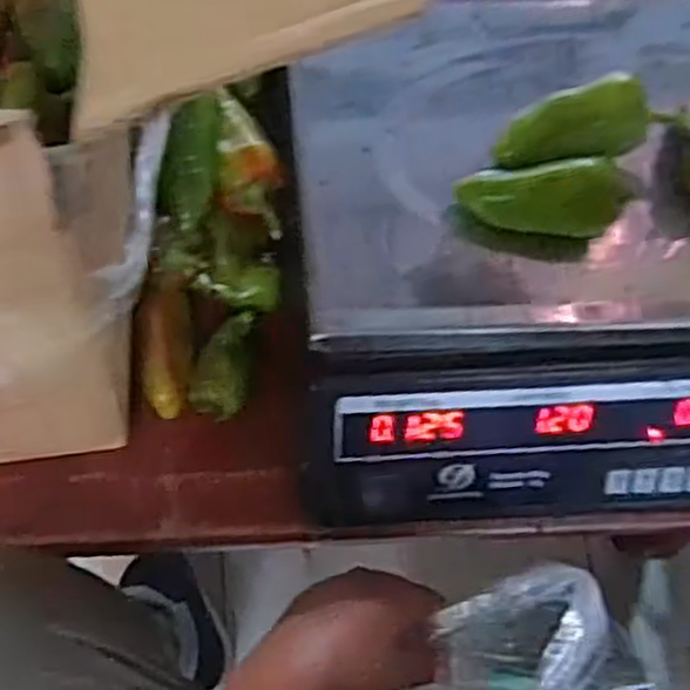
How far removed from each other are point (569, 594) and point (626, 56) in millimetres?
306

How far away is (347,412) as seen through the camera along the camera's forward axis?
0.485 metres

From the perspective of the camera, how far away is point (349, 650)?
0.423 meters

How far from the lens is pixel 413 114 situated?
1.708 ft

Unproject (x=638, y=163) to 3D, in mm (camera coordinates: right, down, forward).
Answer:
(164, -104, 543)

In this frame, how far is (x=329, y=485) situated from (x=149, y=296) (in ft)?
0.503

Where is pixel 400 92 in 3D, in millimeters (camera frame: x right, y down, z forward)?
(29, -147, 525)

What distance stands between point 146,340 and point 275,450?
11.2 cm

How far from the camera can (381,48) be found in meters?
0.536

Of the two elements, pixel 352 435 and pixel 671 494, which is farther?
pixel 671 494

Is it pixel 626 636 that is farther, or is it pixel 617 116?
pixel 626 636

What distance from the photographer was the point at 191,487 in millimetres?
537

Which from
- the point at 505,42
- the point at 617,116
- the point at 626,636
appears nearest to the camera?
the point at 617,116

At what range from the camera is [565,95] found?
1.608ft

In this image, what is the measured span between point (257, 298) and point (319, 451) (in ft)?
0.394

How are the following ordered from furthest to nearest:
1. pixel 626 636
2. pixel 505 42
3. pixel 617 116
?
pixel 626 636 > pixel 505 42 > pixel 617 116

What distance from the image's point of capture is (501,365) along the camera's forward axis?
0.496 meters

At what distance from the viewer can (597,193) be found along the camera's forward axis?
491 mm

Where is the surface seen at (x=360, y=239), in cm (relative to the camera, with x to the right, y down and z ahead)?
(0.5, -5.7, 48.8)

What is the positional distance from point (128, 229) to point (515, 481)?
0.881 feet

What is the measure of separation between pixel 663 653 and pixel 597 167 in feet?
2.166

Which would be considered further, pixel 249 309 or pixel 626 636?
pixel 626 636

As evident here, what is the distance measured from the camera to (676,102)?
0.533 metres
